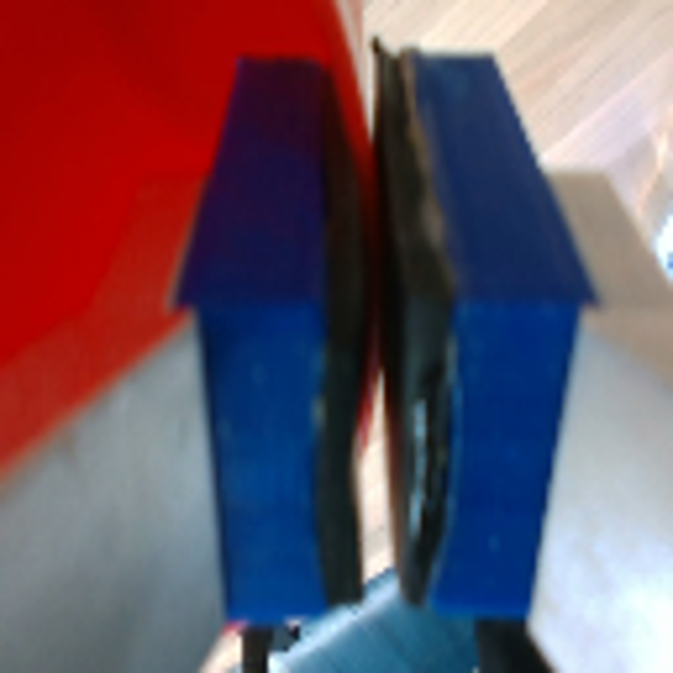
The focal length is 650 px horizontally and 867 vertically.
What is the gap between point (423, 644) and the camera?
5.849ft

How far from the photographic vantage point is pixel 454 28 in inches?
16.38

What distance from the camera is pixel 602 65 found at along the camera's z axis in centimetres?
42.5

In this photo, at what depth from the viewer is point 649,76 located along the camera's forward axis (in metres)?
0.43

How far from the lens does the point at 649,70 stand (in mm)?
425

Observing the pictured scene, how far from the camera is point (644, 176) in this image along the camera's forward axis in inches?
18.06

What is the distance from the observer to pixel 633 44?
1.375 ft
